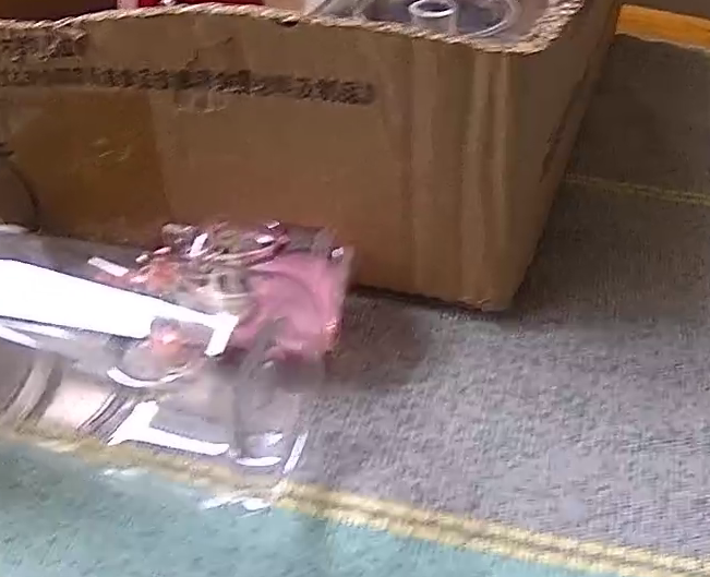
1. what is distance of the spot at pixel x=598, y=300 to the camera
0.22 m.
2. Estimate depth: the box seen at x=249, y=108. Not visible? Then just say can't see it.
Approximately 0.20 m.
